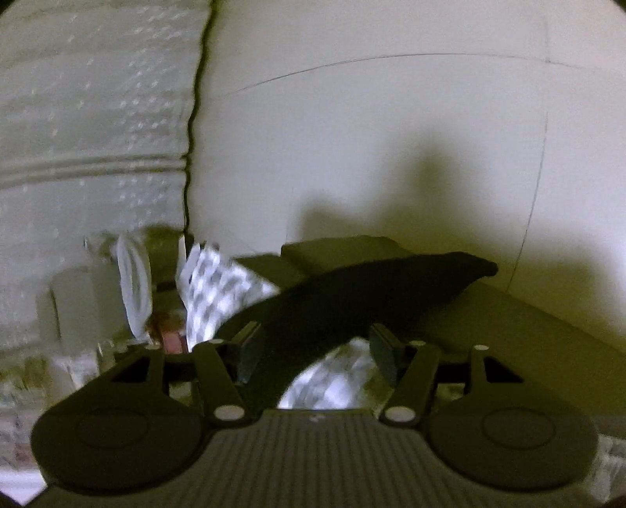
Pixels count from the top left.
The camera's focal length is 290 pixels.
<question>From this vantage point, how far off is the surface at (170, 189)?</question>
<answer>I'd say 1.533 meters.</answer>
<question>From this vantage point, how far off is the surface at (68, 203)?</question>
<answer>I'd say 1.169 meters.</answer>
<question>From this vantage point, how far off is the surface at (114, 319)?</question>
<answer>I'd say 1.305 meters.</answer>
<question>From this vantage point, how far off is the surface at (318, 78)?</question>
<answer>I'd say 0.702 meters.</answer>
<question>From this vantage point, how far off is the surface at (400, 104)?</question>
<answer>I'd say 0.532 meters.</answer>
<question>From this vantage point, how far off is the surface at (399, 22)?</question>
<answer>I'd say 0.474 meters.</answer>
